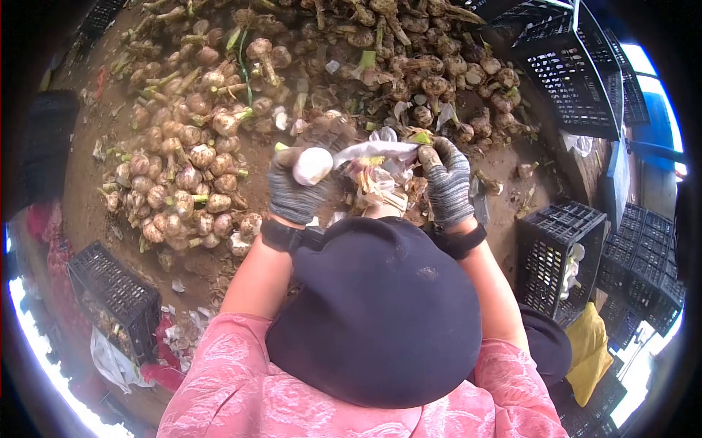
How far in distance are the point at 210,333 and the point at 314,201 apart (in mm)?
235

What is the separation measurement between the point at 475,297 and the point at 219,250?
595 millimetres

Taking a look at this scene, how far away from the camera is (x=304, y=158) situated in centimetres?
25.7

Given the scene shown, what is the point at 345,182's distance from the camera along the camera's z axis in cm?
49.0

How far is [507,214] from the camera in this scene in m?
0.572

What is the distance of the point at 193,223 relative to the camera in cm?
41.1

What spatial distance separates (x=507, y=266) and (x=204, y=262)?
0.988 metres

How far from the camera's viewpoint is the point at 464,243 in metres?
0.262

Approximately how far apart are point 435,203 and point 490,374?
0.238 metres

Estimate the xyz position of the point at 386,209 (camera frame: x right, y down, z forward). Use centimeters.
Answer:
(7.9, -4.7, 47.5)

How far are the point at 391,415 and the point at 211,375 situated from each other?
16.7 centimetres

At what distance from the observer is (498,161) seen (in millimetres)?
511

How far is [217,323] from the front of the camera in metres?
0.249

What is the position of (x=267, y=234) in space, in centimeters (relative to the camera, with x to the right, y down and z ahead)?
(-11.2, 0.5, 29.3)

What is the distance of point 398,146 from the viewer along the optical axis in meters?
0.271

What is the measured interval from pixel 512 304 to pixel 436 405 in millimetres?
199

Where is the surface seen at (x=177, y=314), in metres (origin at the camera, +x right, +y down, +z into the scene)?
(-0.602, 0.294, 0.580)

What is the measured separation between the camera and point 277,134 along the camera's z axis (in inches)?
17.68
